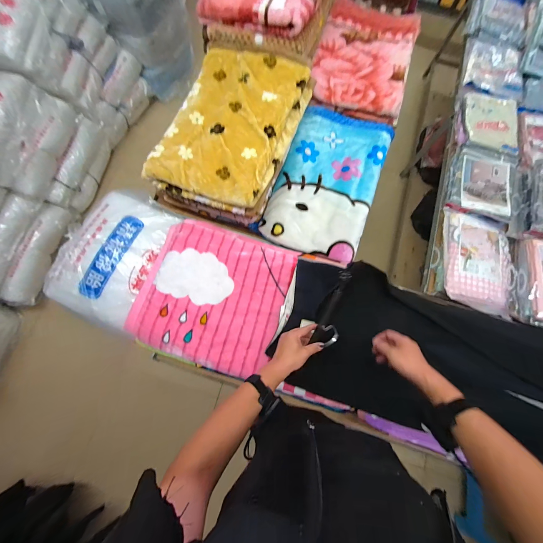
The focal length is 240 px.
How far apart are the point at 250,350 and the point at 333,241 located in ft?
1.761

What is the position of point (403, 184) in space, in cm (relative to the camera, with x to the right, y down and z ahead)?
(85.3, -55.9, 156.4)

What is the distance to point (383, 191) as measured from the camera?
1659mm

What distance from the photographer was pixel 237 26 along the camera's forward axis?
967 millimetres

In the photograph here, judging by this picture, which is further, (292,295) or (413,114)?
(413,114)

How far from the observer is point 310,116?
1.083 m

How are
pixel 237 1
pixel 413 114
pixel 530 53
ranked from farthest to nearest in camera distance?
pixel 413 114
pixel 530 53
pixel 237 1

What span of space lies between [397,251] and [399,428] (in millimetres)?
988

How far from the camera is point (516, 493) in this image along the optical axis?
0.310 meters

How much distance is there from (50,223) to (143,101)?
93.7 cm

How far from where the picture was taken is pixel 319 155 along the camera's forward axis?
3.649 ft

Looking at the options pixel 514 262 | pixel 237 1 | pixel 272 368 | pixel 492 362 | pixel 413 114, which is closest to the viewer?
pixel 272 368

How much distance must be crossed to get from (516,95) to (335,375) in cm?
158.6

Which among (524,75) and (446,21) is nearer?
(524,75)

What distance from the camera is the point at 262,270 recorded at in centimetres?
91.9

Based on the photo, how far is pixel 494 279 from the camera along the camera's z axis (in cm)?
98.7

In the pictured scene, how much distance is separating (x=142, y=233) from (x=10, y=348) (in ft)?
3.234

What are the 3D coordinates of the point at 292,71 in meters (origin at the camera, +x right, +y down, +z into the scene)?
(0.083, -0.785, 0.953)

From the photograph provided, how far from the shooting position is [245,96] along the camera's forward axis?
959mm

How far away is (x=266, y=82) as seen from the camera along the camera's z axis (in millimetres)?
956

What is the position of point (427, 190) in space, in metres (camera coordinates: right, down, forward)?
(0.920, -0.475, 1.426)

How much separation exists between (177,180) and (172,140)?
0.182 m
